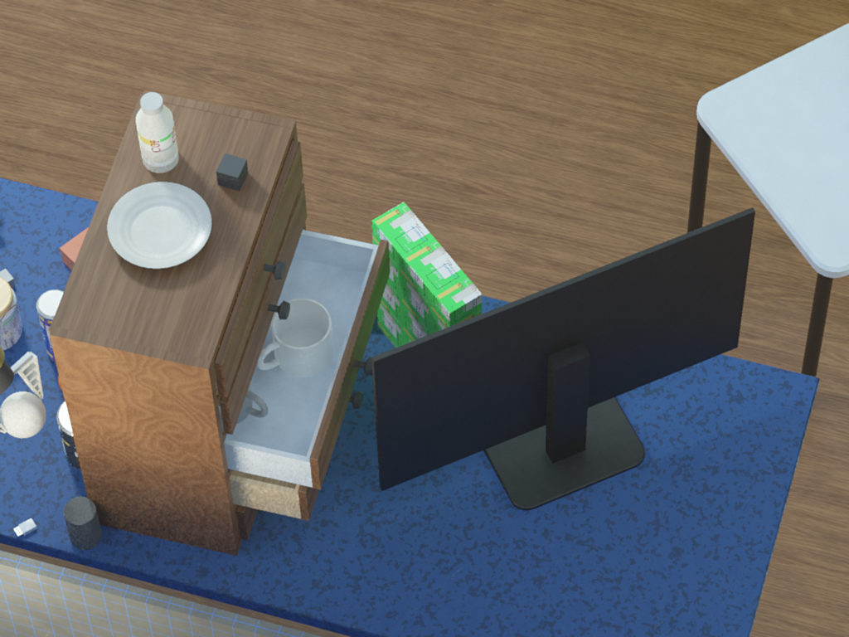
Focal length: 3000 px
(1) Need the closer of point x=19, y=110 and the plate seen at x=159, y=225 to the camera.
Solution: plate seen at x=159, y=225
(2) Need the closer of the mug seen at x=301, y=340 and point x=239, y=610 to the camera.
Solution: mug seen at x=301, y=340
(3) The plug seen at x=25, y=527 — depth, in m? Digits only.
Solution: 4.46
(4) Report the depth value at the cylinder seen at x=82, y=523. Give it in m. Digits only.
Solution: 4.38
(5) Checking: how far is point x=181, y=201 from my camera right now, in m? Digits only.
Solution: 4.13
(6) Less than 3 m from the camera: is that where point x=258, y=468 is? Reply YES or NO.
Solution: NO
